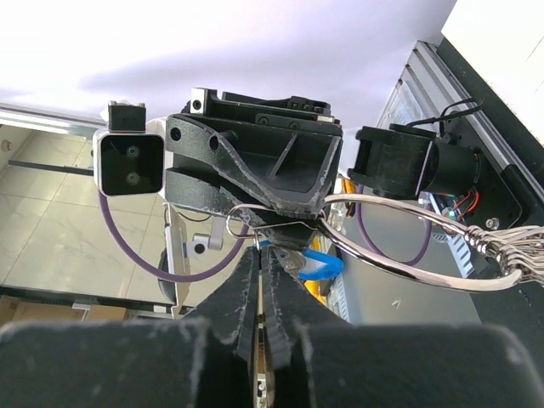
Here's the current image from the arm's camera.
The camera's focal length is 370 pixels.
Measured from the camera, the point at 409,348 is 3.1 centimetres away.
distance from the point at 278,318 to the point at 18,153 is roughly 369.3 centimetres
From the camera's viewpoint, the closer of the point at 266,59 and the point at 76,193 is the point at 266,59.
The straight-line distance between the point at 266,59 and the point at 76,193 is 280.2 centimetres.
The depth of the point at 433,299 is 49.6 centimetres.
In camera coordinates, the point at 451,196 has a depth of 47.0 centimetres.
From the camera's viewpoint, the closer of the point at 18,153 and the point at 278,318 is the point at 278,318.
